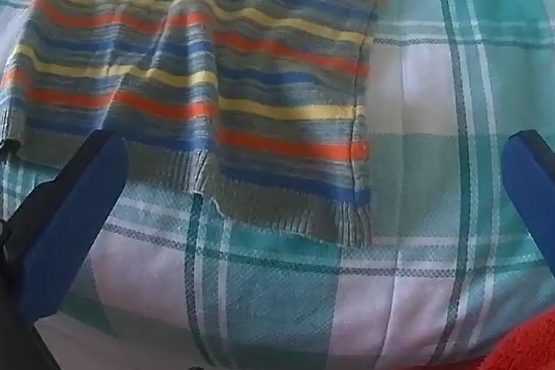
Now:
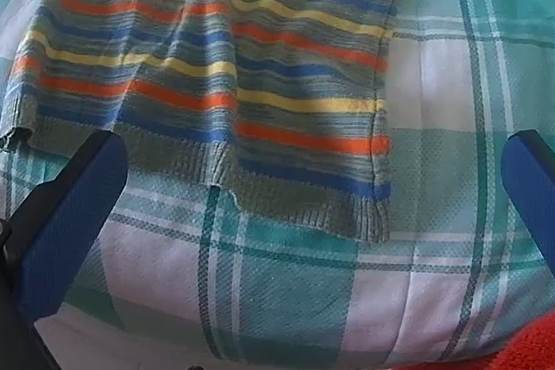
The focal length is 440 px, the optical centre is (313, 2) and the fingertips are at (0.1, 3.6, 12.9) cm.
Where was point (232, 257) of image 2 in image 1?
[217, 264]
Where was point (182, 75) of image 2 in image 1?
[165, 85]
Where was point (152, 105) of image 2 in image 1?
[136, 115]
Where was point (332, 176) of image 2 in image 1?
[313, 182]
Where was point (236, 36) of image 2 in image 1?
[218, 46]
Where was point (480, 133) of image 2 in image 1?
[463, 137]
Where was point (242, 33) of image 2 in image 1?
[223, 42]
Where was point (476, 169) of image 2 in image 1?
[459, 173]
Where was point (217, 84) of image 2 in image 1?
[199, 94]
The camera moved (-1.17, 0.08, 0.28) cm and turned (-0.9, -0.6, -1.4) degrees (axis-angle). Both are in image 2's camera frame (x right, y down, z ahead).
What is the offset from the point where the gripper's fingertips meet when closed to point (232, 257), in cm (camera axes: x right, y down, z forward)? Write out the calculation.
Match in image 1: (217, 264)
Lens distortion: too large to triangulate
Estimated depth ≈ 24.1 cm
Right of the camera ≈ -5.1 cm
Down from the camera ≈ 16.1 cm
From the fingertips = (right, down, depth) − fingertips = (-5.1, 16.1, 24.1) − (0.1, 3.6, 12.9) = (-5.2, 12.5, 11.2) cm
If I closed now, would that point be between the fingertips? no
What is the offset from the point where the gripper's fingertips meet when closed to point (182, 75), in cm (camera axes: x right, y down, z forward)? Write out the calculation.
Match in image 1: (165, 85)
Lens distortion: too large to triangulate
Estimated depth ≈ 30.2 cm
Right of the camera ≈ -9.3 cm
Down from the camera ≈ 5.2 cm
From the fingertips = (right, down, depth) − fingertips = (-9.3, 5.2, 30.2) − (0.1, 3.6, 12.9) = (-9.4, 1.6, 17.3) cm
If I closed now, would that point be between the fingertips? no
